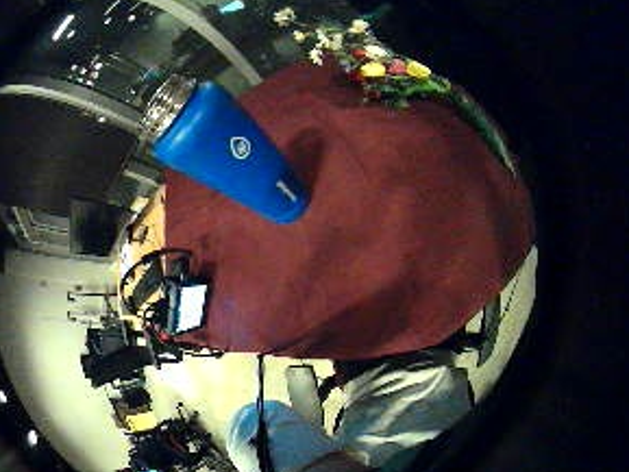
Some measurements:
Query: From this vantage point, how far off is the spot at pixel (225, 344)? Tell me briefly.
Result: The distance from the camera to the spot at pixel (225, 344) is 33.9 centimeters.
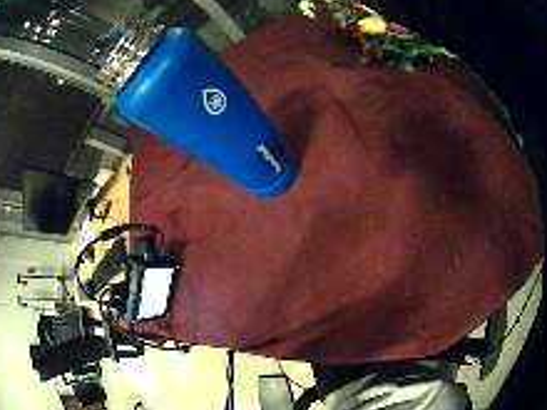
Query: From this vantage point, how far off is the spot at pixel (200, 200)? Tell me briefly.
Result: The distance from the camera to the spot at pixel (200, 200) is 38.8 centimeters.
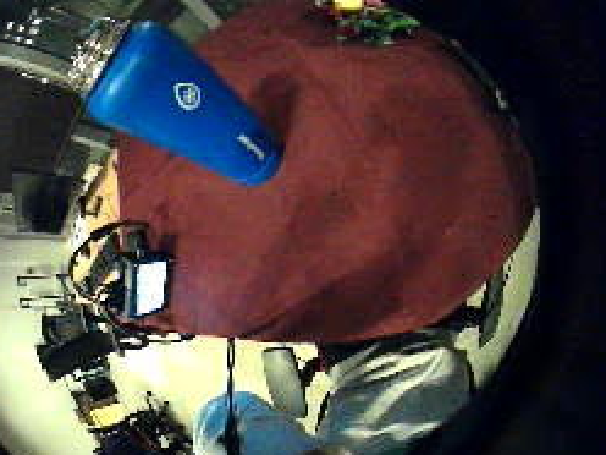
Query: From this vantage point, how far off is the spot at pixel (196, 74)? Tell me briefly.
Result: The distance from the camera to the spot at pixel (196, 74) is 9.9 centimeters.
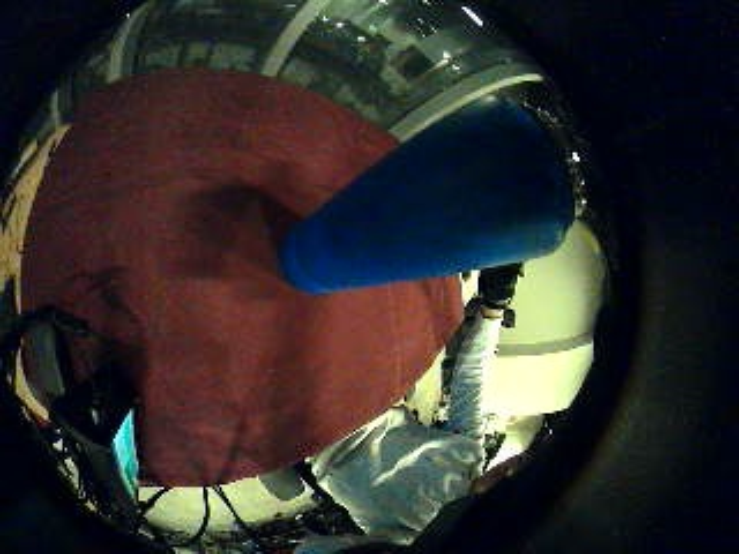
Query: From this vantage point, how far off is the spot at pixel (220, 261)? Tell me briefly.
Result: The distance from the camera to the spot at pixel (220, 261) is 16.8 centimeters.
